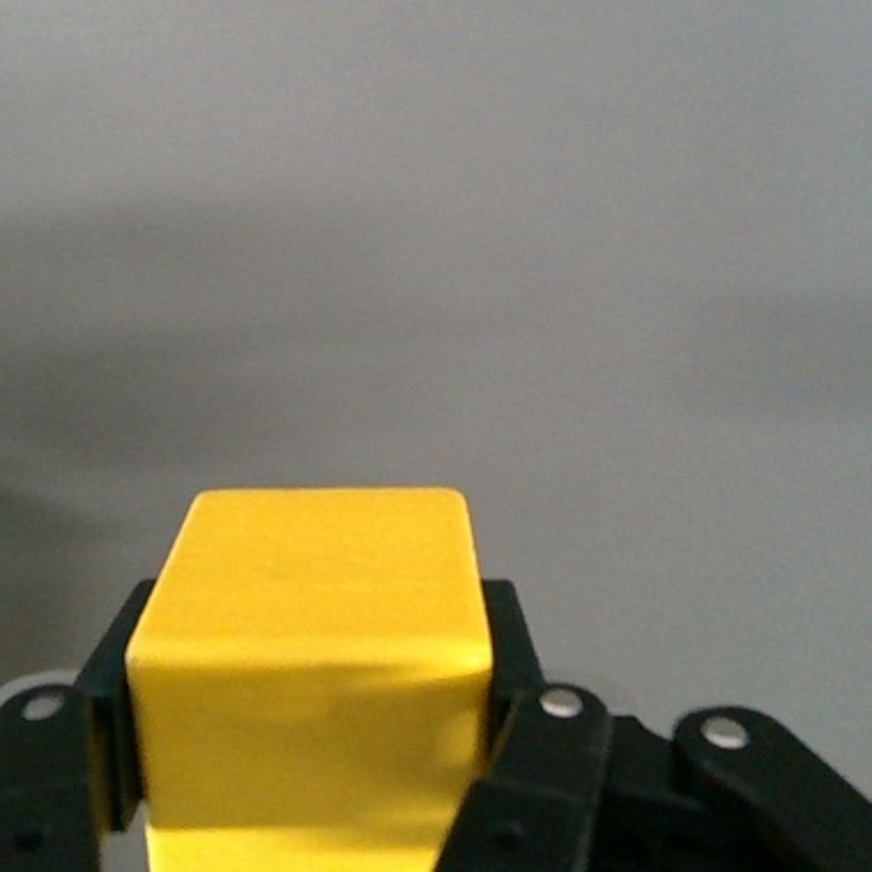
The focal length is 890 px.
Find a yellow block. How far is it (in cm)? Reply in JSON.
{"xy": [309, 659], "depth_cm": 11.6}
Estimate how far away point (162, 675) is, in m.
0.116
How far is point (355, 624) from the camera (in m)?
0.121
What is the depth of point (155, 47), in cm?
39.5
